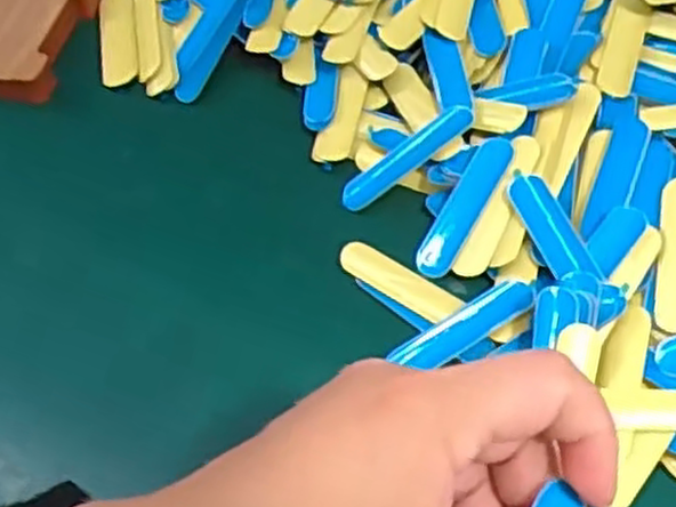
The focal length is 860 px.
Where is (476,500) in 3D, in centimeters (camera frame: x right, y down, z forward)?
(3.7, 6.6, 22.5)

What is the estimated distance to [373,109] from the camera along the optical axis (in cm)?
38.5

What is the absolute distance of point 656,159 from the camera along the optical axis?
34.2 centimetres

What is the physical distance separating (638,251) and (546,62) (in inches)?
4.01

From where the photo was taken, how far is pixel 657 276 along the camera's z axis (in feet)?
1.044

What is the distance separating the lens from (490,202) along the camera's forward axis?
34.0cm

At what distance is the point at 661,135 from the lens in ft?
1.147

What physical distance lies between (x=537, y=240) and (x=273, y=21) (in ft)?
0.530

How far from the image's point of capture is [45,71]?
39.4cm

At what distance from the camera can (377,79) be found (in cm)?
38.6

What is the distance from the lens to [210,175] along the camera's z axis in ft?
1.221

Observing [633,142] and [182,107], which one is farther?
[182,107]

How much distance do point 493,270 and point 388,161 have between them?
65 mm

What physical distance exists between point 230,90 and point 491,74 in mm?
116

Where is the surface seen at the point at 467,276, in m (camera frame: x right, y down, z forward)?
(0.050, 0.010, 0.335)

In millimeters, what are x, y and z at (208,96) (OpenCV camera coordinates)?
(-59, -70, 398)

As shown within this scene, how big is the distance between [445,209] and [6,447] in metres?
0.188

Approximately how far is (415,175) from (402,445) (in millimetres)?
193

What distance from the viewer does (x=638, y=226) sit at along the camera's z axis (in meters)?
0.325
